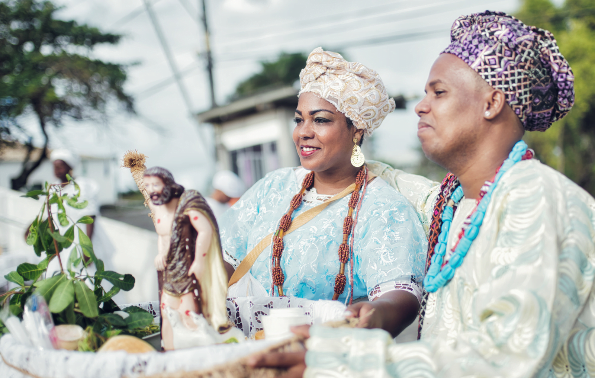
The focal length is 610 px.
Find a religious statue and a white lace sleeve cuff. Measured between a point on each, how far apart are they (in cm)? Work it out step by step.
Religious statue: at (186, 260), depth ~ 107.4 cm
White lace sleeve cuff: at (397, 285), depth ~ 130.4 cm
Difference across the image ~ 42.1 cm
Depth difference = 130.4 - 107.4 = 23.0 cm
Distance = sqrt(difference across the image**2 + depth difference**2) = sqrt(42.1**2 + 23.0**2) = 48.0 cm
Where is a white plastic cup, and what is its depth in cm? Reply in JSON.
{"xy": [282, 323], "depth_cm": 107.2}
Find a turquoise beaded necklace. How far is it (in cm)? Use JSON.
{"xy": [469, 233], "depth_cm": 116.2}
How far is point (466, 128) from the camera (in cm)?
118.0
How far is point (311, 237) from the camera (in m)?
1.464
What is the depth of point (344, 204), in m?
1.515
